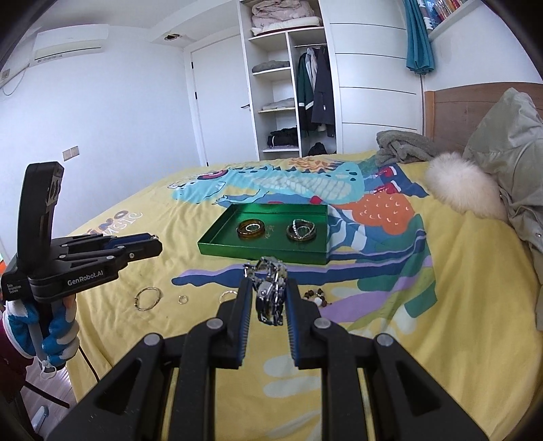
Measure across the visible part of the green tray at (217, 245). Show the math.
Real span ≈ 31.1 cm
Opposite edges: (208, 229), (327, 235)
Apparent span = √((327 - 208)² + (235 - 229)²) = 119 px
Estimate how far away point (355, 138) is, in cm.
142.7
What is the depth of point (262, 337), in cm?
28.8
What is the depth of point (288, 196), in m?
0.71
